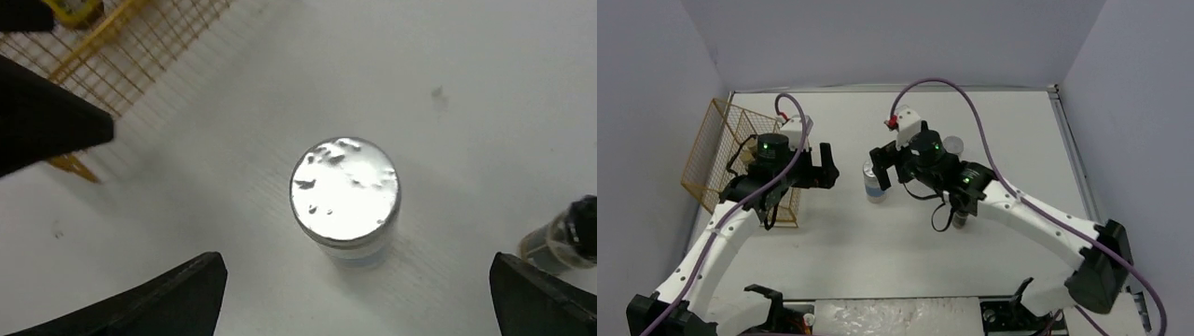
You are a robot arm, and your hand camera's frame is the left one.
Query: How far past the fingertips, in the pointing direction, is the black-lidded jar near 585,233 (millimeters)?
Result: Approximately 82 millimeters
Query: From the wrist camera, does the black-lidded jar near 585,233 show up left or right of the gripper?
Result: Right
